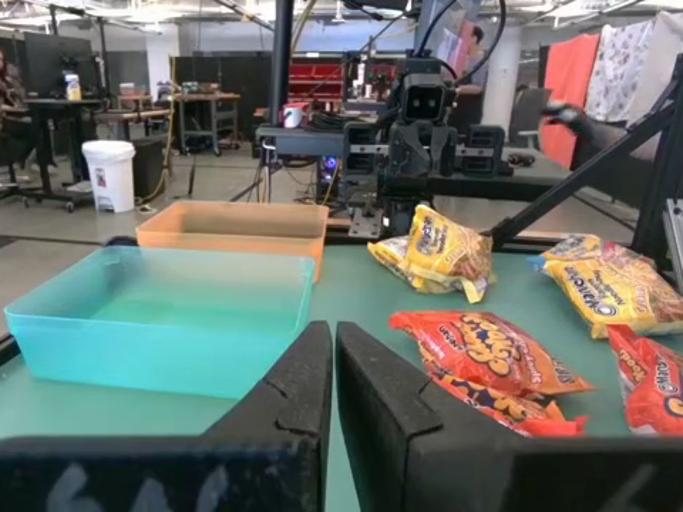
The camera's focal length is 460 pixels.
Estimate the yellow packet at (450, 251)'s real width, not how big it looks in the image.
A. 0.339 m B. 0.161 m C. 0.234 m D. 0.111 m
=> D
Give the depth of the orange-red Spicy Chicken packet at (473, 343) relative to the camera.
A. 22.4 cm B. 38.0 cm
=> B
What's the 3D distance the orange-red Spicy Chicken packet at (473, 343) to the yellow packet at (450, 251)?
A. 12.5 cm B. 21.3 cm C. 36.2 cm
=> B
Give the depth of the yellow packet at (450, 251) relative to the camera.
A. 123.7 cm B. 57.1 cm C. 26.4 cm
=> B
